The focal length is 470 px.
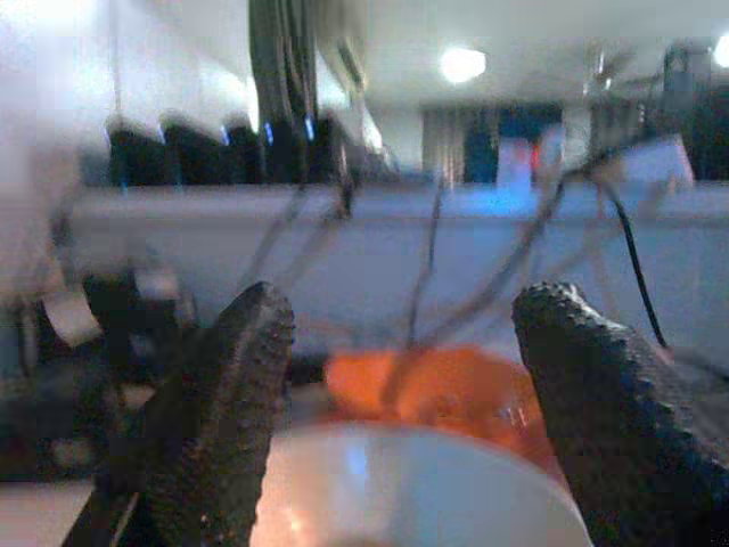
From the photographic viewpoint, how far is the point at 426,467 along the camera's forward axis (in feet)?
0.79

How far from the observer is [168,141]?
0.65 m

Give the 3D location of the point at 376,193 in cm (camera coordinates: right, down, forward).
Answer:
(0.9, -9.7, 55.7)

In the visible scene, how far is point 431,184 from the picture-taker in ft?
1.74

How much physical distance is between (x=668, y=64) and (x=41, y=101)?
0.95 meters

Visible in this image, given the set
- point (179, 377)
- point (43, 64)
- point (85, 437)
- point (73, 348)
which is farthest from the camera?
point (43, 64)

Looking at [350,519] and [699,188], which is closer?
[350,519]

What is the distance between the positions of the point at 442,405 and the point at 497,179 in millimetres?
314

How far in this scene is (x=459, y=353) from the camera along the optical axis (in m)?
0.48

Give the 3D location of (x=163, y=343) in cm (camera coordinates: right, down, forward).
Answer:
(-24.2, 8.2, 54.0)

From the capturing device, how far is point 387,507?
0.766ft

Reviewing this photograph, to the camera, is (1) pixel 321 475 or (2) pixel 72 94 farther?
(2) pixel 72 94

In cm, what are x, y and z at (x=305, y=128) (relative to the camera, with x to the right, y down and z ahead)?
(-8.9, -20.4, 64.5)

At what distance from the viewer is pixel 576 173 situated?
54.3 cm

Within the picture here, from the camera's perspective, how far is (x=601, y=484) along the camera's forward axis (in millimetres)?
68

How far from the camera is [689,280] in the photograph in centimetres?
52.6

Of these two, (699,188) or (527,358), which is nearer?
(527,358)

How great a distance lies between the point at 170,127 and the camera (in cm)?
65.3

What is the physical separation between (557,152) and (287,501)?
0.49 metres

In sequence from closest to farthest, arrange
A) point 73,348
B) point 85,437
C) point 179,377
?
point 179,377 < point 85,437 < point 73,348

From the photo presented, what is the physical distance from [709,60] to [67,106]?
937 millimetres

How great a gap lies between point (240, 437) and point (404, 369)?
16.34 inches

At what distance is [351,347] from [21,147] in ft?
1.65
